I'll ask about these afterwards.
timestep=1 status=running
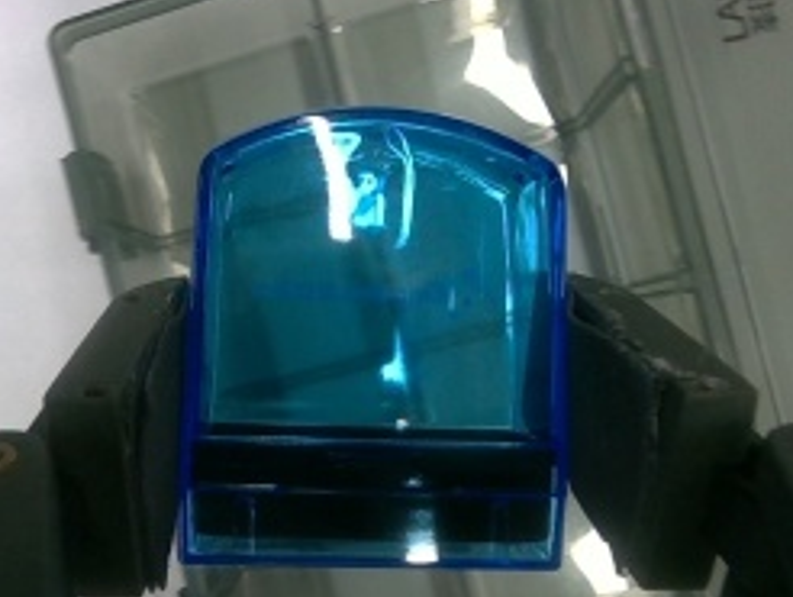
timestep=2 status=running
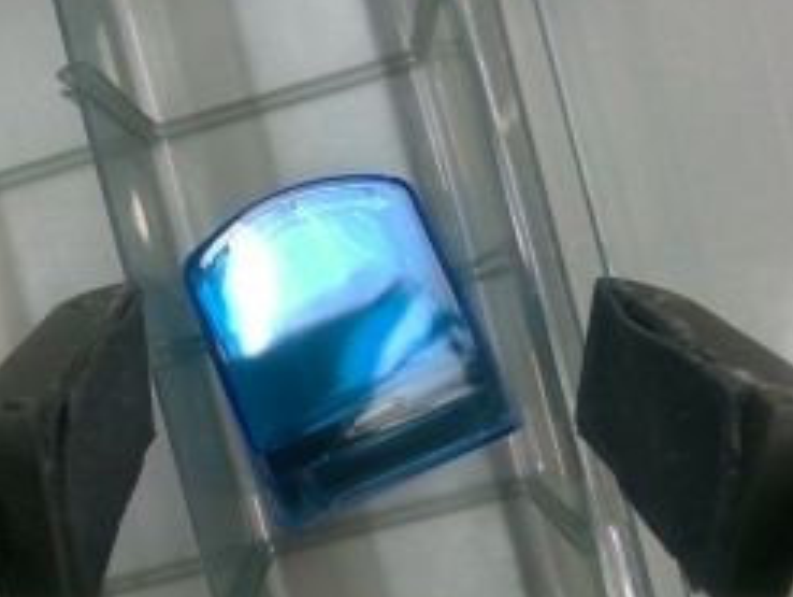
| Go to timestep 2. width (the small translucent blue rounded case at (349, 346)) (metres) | 0.049 |
